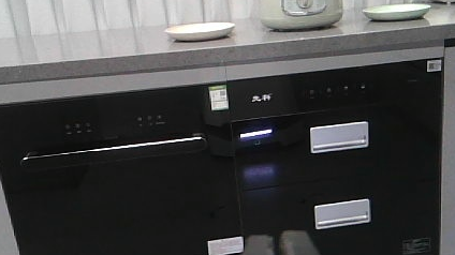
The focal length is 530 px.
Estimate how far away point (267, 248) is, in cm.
11.0
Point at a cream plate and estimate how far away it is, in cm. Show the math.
Location: (195, 30)
Opposite edges: (165, 31), (230, 31)
Size in pixels = 230 − 165 = 65 px
True size ≈ 18.6 cm
Depth = focal length × true size / size in pixels = 530 × 18.6 / 65 = 151.7 cm
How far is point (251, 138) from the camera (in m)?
1.41
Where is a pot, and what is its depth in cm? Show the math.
Location: (298, 3)
Opposite edges: (259, 7), (342, 0)
Size in pixels = √((342 − 259)² + (7 − 0)²) = 83 px
True size ≈ 22.8 cm
Depth = focal length × true size / size in pixels = 530 × 22.8 / 83 = 145.6 cm
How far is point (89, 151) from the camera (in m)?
1.33
